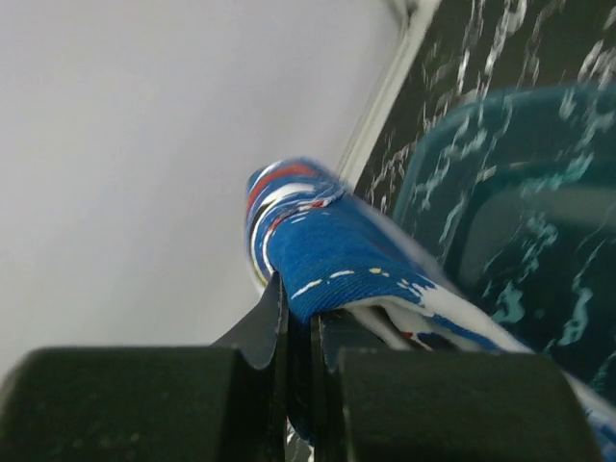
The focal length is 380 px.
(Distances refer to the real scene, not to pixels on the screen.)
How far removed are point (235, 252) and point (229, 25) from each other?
286 mm

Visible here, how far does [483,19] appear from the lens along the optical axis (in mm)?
488

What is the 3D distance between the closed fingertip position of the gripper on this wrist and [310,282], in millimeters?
46

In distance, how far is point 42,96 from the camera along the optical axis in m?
0.34

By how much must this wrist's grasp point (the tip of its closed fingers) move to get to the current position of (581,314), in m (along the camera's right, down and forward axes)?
(0.236, 0.049, 0.169)

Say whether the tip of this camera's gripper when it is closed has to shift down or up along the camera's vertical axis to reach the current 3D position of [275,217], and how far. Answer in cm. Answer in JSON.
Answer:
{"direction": "up", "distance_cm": 2.6}

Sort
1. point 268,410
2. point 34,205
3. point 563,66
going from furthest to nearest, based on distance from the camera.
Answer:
point 563,66, point 34,205, point 268,410

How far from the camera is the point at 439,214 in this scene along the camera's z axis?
1.414ft

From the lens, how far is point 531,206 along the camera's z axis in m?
0.37

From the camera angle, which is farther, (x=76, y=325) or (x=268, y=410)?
(x=76, y=325)

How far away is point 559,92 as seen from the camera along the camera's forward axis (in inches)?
15.49

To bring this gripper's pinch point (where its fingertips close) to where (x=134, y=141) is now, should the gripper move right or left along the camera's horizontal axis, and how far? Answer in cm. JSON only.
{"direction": "left", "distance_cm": 18.5}

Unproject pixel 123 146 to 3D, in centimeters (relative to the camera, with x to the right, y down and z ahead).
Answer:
(-19.6, -9.3, 39.3)

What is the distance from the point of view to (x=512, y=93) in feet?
1.40

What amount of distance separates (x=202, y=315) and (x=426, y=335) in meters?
0.45

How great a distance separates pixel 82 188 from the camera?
1.239 ft

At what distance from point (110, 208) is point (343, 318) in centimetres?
38.1

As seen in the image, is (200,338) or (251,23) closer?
(251,23)

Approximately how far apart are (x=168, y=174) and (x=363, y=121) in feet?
0.99

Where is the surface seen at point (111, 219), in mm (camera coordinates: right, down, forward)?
(-215, -16, 405)

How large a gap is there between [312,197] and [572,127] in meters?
0.35

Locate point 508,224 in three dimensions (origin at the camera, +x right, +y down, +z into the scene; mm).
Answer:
(204, -10, 381)

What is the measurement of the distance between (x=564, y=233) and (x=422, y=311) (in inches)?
12.31

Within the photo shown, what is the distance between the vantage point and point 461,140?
44.5 cm

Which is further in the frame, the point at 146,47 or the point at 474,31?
the point at 474,31

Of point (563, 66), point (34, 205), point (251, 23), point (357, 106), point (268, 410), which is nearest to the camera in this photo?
point (268, 410)

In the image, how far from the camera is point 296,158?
0.56 meters
